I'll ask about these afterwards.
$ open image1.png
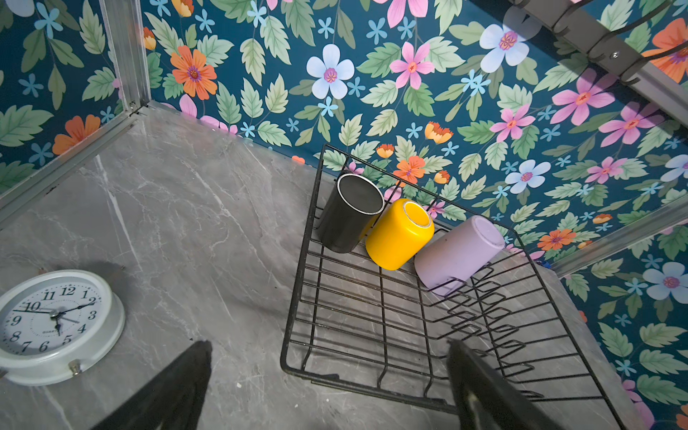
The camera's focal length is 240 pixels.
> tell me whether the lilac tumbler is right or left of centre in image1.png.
Right
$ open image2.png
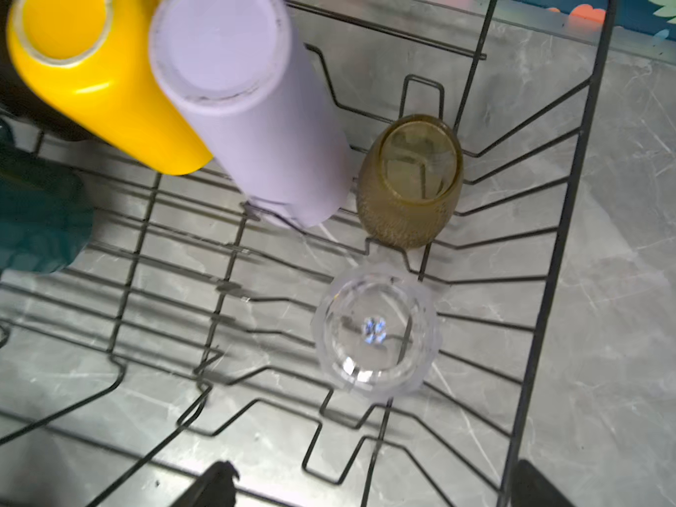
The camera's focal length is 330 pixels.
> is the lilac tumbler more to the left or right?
Left
